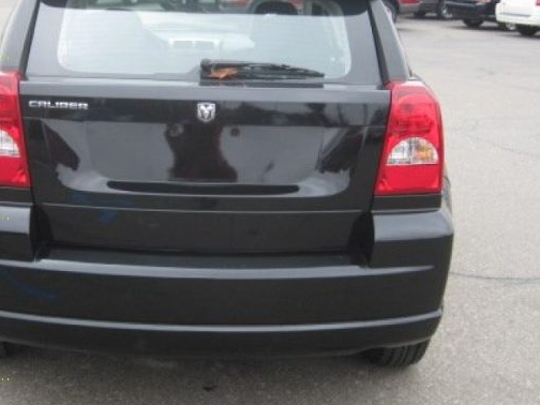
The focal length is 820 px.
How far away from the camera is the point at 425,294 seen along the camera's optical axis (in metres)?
3.06

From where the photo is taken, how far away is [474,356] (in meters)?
3.89

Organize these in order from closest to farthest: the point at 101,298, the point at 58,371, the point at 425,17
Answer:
the point at 101,298
the point at 58,371
the point at 425,17

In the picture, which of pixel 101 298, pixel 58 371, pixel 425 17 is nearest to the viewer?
pixel 101 298

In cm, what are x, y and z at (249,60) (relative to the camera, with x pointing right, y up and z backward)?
(-8, 52, -302)

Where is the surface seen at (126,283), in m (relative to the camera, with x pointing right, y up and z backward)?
(-0.49, -0.28, -2.81)

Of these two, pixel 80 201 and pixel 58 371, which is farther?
pixel 58 371

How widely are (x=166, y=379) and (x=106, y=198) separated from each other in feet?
3.44

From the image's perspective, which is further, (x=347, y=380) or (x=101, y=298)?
(x=347, y=380)

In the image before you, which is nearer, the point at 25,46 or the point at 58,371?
the point at 25,46

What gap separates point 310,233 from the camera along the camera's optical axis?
2.96 m

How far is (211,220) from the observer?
9.45 feet

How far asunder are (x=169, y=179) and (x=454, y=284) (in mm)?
2370

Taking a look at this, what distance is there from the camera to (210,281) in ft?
9.27

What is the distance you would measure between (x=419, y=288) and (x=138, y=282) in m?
1.01

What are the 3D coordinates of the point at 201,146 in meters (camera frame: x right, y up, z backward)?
(-0.24, 0.20, -2.85)

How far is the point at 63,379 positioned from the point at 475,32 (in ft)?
68.9

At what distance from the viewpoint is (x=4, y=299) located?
9.44 ft

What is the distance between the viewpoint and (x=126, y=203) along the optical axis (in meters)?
2.85

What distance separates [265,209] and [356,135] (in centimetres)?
42

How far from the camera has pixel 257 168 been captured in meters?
2.89

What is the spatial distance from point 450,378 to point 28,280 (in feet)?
6.21

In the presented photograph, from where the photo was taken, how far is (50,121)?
280 cm
